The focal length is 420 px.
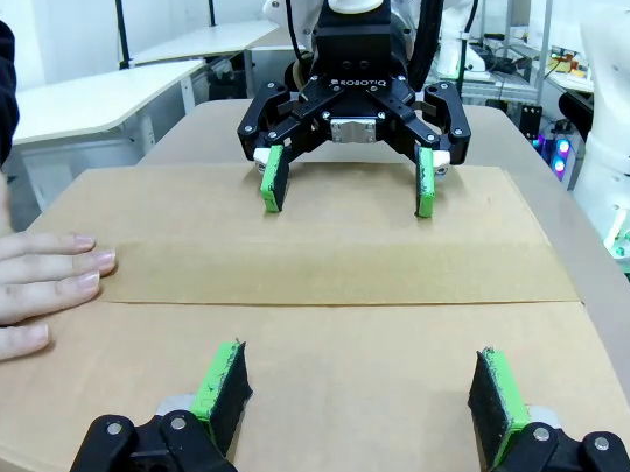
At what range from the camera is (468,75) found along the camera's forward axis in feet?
4.740

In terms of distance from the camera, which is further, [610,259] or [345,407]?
[610,259]

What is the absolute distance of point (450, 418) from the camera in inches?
4.99

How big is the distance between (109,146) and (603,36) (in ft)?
3.544

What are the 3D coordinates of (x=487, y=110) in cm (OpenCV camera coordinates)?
(31.9, -23.8, 72.3)

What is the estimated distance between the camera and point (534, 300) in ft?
0.559

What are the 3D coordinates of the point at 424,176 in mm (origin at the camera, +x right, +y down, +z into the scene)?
(63, -35, 239)

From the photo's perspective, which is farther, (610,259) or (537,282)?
(610,259)

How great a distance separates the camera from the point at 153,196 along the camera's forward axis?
0.275 metres

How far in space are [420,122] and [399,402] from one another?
0.591 ft

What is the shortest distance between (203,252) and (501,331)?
15.6 cm

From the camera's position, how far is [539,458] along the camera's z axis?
80 millimetres

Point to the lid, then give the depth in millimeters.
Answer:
(335, 260), 214 millimeters

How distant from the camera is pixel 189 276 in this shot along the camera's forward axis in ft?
0.691

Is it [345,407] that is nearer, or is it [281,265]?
[345,407]

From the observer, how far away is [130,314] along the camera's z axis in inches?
7.33

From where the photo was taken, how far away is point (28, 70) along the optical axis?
55.50 inches

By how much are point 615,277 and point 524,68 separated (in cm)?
159.1
